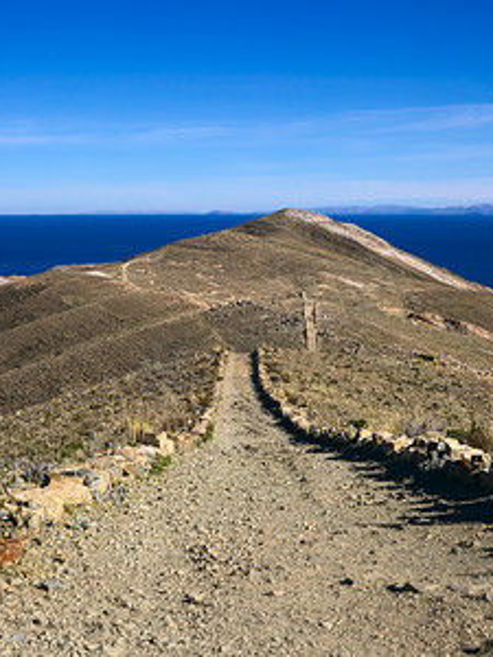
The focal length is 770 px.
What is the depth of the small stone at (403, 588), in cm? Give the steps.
Edges: (386, 588), (419, 589)
Real size ≈ 31.2 cm
Size in the image = √((419 − 386)² + (589 − 588)²) = 33 px
Depth = focal length × real size / size in the image = 770 × 31.2 / 33 = 728.0 cm
